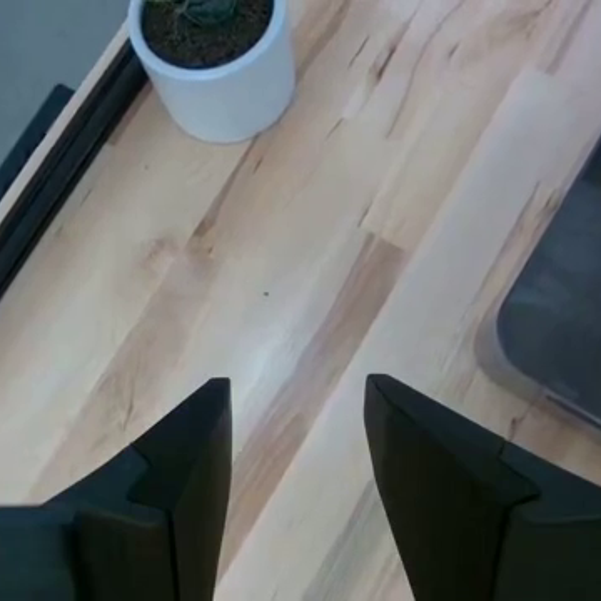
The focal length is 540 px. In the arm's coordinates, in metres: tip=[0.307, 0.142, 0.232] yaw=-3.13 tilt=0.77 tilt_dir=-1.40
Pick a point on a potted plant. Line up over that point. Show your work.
Potted plant: at (211, 44)
Spot straight below the gripper: (325, 493)
Error right in the image: about -0.049 m
Error up in the image: about 0.239 m
Image right, in the arm's axes = (cos(yaw), sin(yaw)) = (cos(-3.13), sin(-3.13)) = (-1.000, -0.012)
Image up, in the arm's axes = (-sin(yaw), cos(yaw)) = (0.012, -1.000)
Move = error right * image right + error up * image up = -0.049 * (-1.000, -0.012) + 0.239 * (0.012, -1.000) = (0.052, -0.238) m
Target = tip + move = (0.307, 0.142) + (0.052, -0.238) = (0.359, -0.096) m
Distance to move = sqrt(0.052^2 + (-0.238)^2) = 0.244 m
Lined up before moving (within 0.02 m)? 0.244 >= 0.02, so no
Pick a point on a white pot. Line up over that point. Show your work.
White pot: at (226, 101)
Spot straight below the gripper: (325, 493)
Error right in the image: about -0.044 m
Error up in the image: about 0.221 m
Image right, in the arm's axes = (cos(yaw), sin(yaw)) = (cos(-3.13), sin(-3.13)) = (-1.000, -0.012)
Image up, in the arm's axes = (-sin(yaw), cos(yaw)) = (0.012, -1.000)
Move = error right * image right + error up * image up = -0.044 * (-1.000, -0.012) + 0.221 * (0.012, -1.000) = (0.047, -0.220) m
Target = tip + move = (0.307, 0.142) + (0.047, -0.220) = (0.354, -0.078) m
Distance to move = sqrt(0.047^2 + (-0.220)^2) = 0.225 m
Lined up before moving (within 0.02 m)? 0.225 >= 0.02, so no
